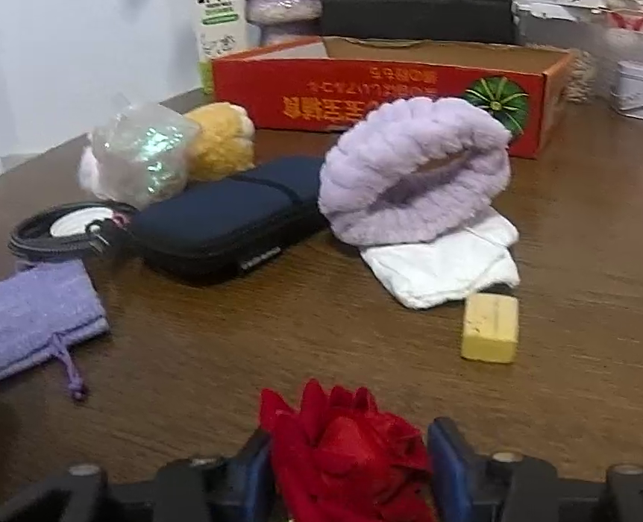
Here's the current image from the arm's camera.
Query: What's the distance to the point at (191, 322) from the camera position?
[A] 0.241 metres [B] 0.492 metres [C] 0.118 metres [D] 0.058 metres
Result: [A] 0.241 metres
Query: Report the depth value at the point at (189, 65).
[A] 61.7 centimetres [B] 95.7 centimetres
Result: [B] 95.7 centimetres
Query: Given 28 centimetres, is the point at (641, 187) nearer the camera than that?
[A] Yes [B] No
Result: [B] No
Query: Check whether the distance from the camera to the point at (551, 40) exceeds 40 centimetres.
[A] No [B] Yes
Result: [B] Yes
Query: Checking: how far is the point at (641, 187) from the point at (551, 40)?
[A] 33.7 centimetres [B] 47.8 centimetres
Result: [A] 33.7 centimetres
